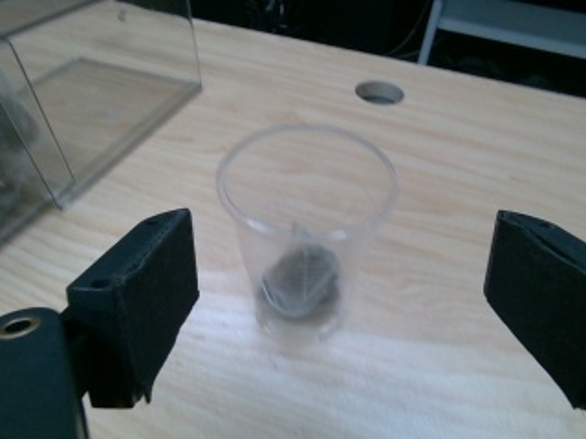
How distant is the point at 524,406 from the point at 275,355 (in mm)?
123

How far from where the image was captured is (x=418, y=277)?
0.239 metres

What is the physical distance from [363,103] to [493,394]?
279mm

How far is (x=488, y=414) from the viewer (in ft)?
0.604

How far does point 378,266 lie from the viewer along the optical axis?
24.5 centimetres

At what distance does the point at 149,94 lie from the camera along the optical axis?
322mm

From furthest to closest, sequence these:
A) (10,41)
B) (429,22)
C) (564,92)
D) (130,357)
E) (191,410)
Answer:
(564,92) > (429,22) > (10,41) > (191,410) > (130,357)

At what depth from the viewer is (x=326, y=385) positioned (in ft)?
0.634

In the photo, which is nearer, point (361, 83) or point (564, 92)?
point (361, 83)

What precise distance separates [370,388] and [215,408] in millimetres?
74

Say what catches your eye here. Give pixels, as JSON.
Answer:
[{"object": "clear cup", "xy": [306, 227]}]

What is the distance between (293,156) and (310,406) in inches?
4.66

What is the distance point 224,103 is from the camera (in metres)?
0.375

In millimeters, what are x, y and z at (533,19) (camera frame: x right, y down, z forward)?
(925, -770, 1479)

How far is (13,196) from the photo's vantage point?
0.246 m

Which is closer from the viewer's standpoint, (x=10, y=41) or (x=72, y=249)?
(x=10, y=41)

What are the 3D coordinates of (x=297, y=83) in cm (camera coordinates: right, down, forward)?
(0.5, -14.0, 40.7)

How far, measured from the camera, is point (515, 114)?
37.7 cm
